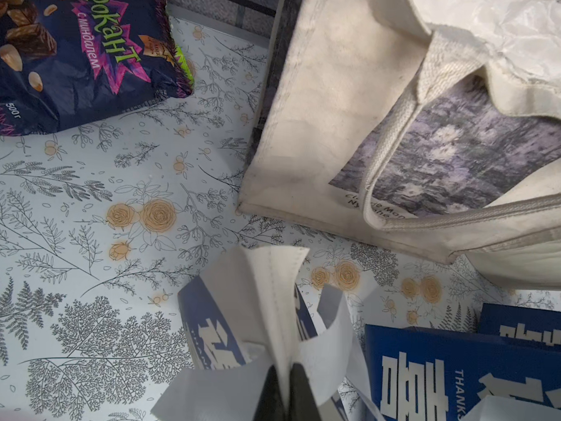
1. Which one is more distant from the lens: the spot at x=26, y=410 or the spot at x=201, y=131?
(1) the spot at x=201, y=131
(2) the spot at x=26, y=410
1
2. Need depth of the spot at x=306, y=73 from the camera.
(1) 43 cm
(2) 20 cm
2
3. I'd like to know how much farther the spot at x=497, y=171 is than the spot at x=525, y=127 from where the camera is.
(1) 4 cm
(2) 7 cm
1
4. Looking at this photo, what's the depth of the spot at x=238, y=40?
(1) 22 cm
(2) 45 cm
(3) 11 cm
2
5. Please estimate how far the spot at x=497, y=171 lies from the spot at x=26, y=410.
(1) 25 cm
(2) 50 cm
2
